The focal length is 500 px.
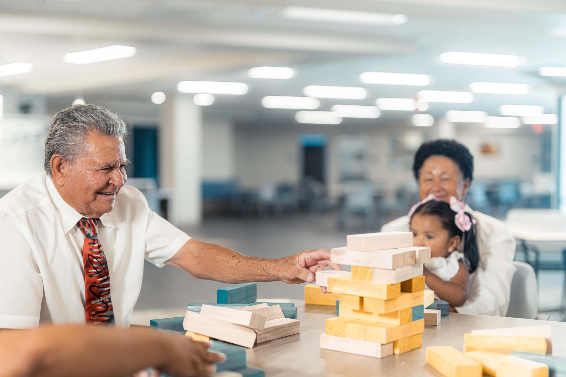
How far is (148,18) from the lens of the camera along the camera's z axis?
5.95 meters

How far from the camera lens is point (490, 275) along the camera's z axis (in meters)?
2.05

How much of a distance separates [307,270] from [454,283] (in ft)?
2.08

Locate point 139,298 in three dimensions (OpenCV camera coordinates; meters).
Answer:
(-1.44, 1.11, 5.05)

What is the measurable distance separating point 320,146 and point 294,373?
19253 millimetres

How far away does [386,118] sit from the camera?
16.8 m

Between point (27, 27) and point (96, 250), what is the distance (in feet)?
17.4

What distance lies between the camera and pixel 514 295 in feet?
7.06

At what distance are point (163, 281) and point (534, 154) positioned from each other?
18554mm

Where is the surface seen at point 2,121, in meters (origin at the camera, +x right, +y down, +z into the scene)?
(-4.83, -1.16, 8.67)

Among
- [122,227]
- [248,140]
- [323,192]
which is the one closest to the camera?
[122,227]

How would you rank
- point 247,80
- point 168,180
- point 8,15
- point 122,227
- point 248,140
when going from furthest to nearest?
point 248,140 > point 168,180 > point 247,80 > point 8,15 > point 122,227

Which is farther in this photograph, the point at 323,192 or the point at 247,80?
the point at 323,192

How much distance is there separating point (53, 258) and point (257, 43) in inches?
215

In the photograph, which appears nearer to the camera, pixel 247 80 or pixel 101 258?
pixel 101 258

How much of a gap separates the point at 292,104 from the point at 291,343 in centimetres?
1213

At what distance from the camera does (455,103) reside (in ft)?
41.9

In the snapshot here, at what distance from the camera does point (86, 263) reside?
1.57 m

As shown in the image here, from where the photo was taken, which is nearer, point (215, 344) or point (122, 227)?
point (215, 344)

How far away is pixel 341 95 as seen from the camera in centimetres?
1154

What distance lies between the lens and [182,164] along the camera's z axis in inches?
458

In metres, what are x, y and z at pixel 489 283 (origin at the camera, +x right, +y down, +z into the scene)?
(0.83, 0.38, 2.03)

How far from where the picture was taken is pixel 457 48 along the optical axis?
7098 millimetres
